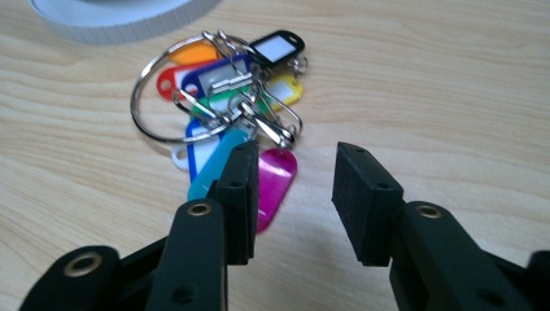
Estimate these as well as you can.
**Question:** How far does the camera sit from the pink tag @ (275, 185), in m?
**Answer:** It's 0.138 m away.

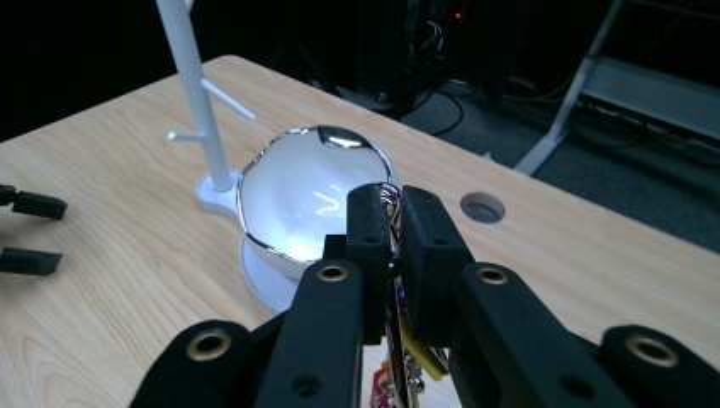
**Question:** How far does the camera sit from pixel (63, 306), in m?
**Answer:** It's 0.319 m away.

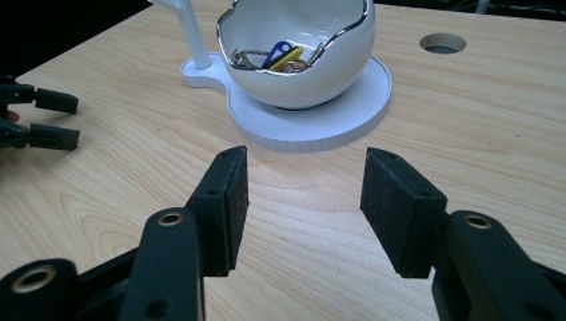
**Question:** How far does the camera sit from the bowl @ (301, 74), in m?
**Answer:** It's 0.216 m away.

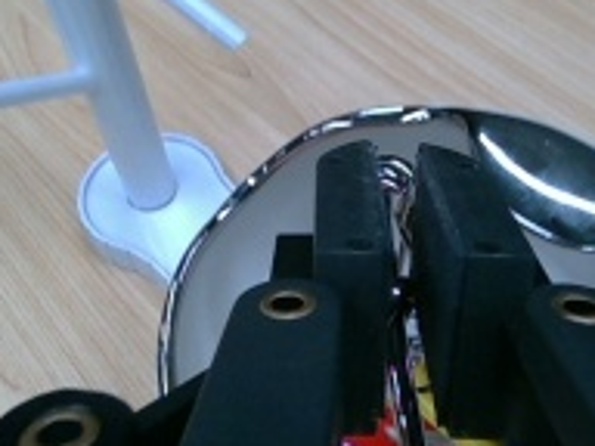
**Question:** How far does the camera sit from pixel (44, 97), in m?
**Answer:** It's 0.194 m away.

